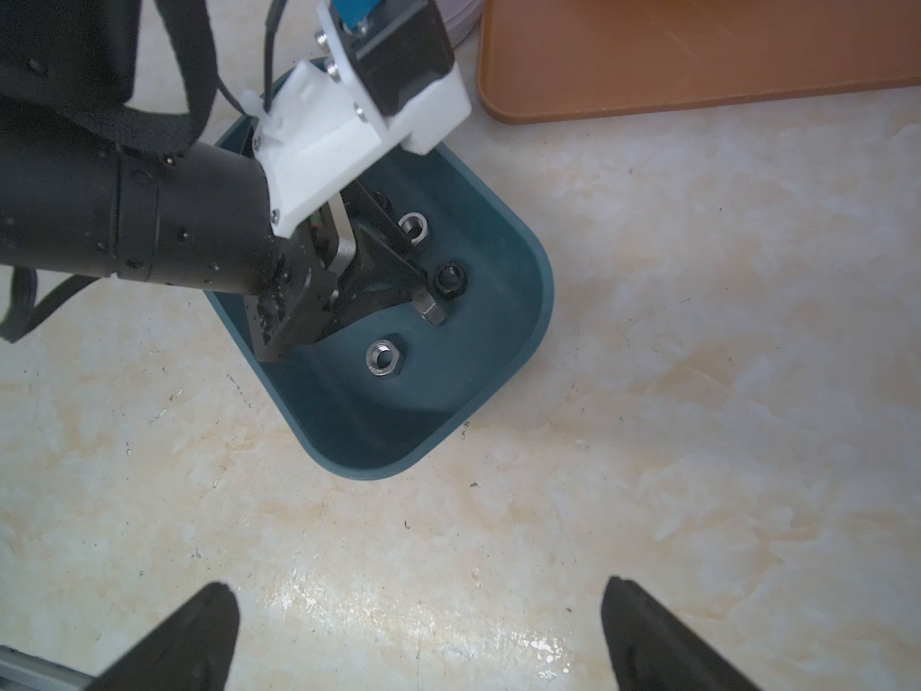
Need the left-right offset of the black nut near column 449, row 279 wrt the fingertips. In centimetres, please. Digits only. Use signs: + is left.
-1.7

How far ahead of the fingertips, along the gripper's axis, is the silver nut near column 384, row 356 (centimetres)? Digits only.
18.8

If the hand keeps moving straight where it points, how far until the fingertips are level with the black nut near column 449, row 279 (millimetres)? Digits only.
201

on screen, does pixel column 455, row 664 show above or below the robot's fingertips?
Below

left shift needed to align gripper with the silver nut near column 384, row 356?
Yep

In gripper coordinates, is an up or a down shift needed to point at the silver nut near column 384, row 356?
down

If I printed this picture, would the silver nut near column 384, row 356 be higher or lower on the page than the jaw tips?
Higher

